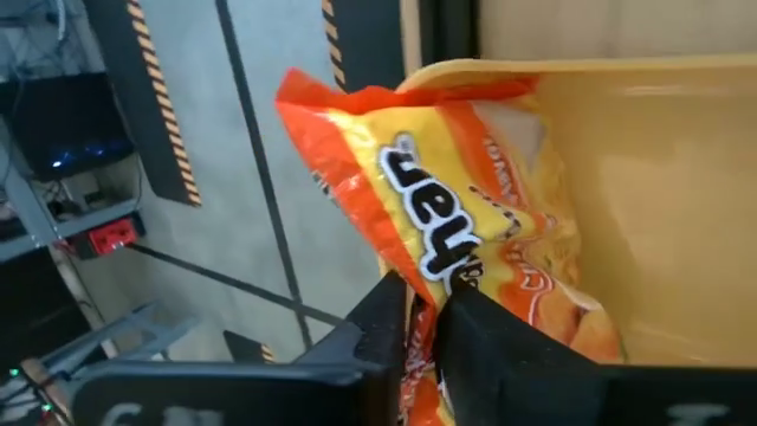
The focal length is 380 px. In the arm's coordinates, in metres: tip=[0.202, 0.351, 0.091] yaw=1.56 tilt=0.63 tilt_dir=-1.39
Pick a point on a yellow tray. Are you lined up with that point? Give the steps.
Yellow tray: at (662, 213)
Going straight down, the gripper lands at: (521, 185)
Gap right in the image ≈ 0.055 m
Gap up in the image ≈ 0.000 m
Image right, in the arm's axes = (cos(yaw), sin(yaw)) = (cos(1.56), sin(1.56)) = (0.011, 1.000)
Image up, in the arm's axes = (-sin(yaw), cos(yaw)) = (-1.000, 0.011)
Move = gap right · image right + gap up · image up = 0.055 · (0.011, 1.000) + 0.000 · (-1.000, 0.011) = (0.001, 0.055) m
Goal = tip + move = (0.202, 0.351) + (0.001, 0.055) = (0.203, 0.406) m
Distance to move = √(0.001² + 0.055²) = 0.055 m
Lined up (within 0.02 m)? 0.055 ≥ 0.02, so no
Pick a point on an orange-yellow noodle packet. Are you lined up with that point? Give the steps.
Orange-yellow noodle packet: at (450, 202)
Going straight down, the gripper lands at: (521, 185)
Gap right in the image ≈ 0.009 m, after correcting for the viewing angle (in raw pixels, the point is left of the landing spot)
Gap up in the image ≈ 0.028 m, after correcting for the viewing angle (in raw pixels, the point is below the landing spot)
Image right, in the arm's axes = (cos(yaw), sin(yaw)) = (cos(1.56), sin(1.56)) = (0.011, 1.000)
Image up, in the arm's axes = (-sin(yaw), cos(yaw)) = (-1.000, 0.011)
Move = gap right · image right + gap up · image up = 0.009 · (0.011, 1.000) + 0.028 · (-1.000, 0.011) = (-0.028, 0.009) m
Goal = tip + move = (0.202, 0.351) + (-0.028, 0.009) = (0.174, 0.360) m
Distance to move = √((-0.028)² + 0.009²) = 0.029 m
Lined up (within 0.02 m)? 0.029 ≥ 0.02, so no
